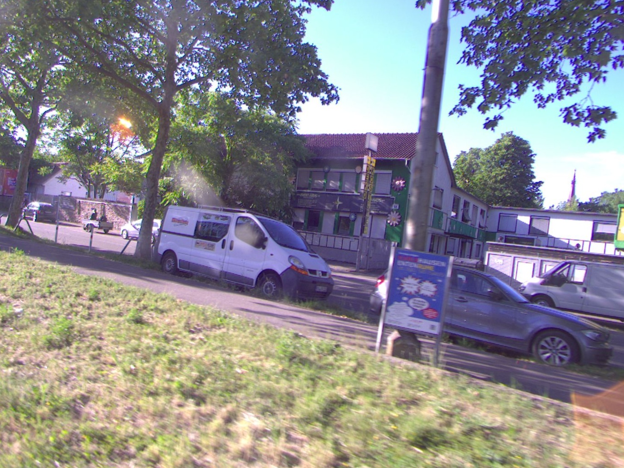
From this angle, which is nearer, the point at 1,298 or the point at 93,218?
the point at 1,298

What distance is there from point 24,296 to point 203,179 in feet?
67.3

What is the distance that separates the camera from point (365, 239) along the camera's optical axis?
24.6 meters

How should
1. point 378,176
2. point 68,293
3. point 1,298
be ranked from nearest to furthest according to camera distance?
point 1,298
point 68,293
point 378,176

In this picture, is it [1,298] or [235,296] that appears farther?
[235,296]

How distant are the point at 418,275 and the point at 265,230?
574 cm

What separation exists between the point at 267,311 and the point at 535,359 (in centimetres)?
489

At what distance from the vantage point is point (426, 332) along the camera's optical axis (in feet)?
16.6

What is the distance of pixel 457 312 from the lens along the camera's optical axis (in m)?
8.02

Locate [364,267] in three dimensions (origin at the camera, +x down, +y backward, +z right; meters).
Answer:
(1.79, -24.79, 2.87)

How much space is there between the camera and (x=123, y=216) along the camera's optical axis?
118 feet

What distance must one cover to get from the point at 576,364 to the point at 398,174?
22.7 meters

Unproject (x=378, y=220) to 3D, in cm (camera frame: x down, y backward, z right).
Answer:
(-85, -2942, 434)

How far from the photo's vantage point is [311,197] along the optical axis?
3215cm

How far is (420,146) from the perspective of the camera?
5.18 meters

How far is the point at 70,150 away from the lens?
34.7 metres

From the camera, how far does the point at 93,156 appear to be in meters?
37.0

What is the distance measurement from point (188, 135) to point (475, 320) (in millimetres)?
22690

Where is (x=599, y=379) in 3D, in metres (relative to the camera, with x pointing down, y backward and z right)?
(1.92, -6.23, 3.92)

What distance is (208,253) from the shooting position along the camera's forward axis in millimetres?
11264

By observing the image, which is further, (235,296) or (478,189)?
(478,189)

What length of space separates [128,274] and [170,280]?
98 cm

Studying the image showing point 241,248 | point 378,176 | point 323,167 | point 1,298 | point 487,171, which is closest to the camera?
point 1,298
